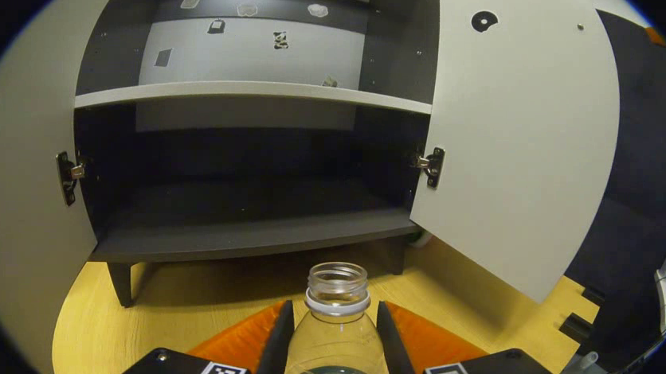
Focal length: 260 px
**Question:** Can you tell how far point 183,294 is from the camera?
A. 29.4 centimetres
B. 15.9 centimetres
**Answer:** A

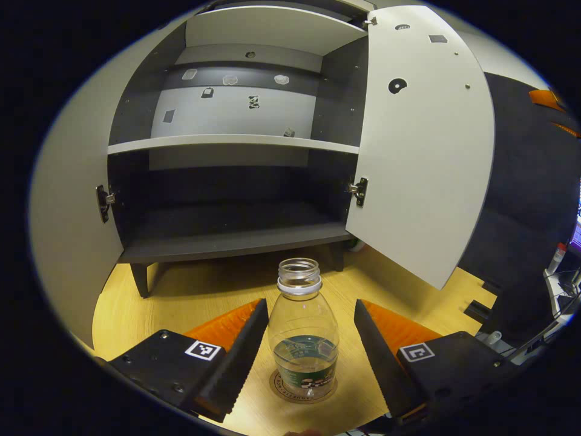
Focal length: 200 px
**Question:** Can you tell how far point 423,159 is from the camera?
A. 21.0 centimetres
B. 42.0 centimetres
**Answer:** A

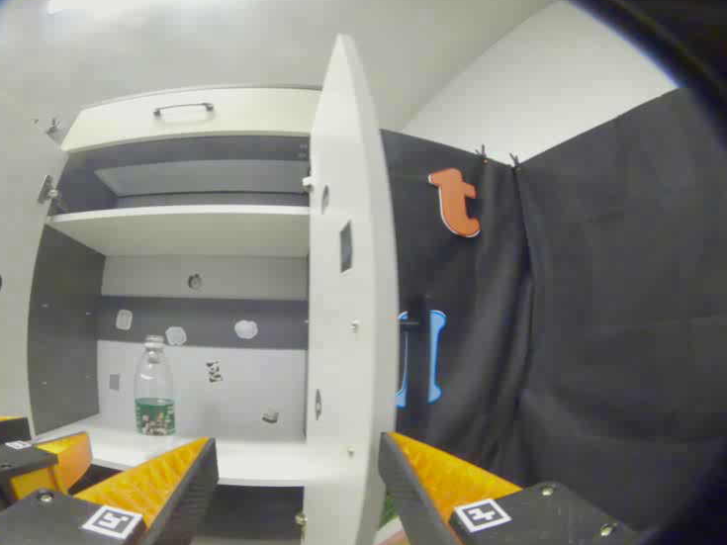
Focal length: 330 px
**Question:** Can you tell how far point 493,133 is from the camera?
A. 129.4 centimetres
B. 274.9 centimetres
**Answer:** A

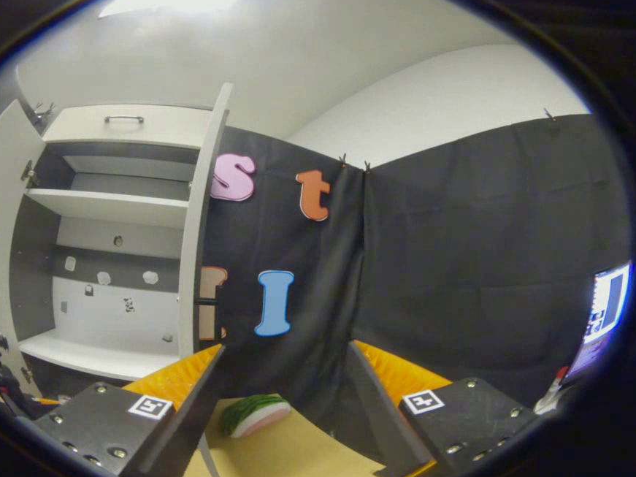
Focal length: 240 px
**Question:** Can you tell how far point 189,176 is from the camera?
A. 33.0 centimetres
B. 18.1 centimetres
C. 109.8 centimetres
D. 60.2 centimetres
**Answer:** D

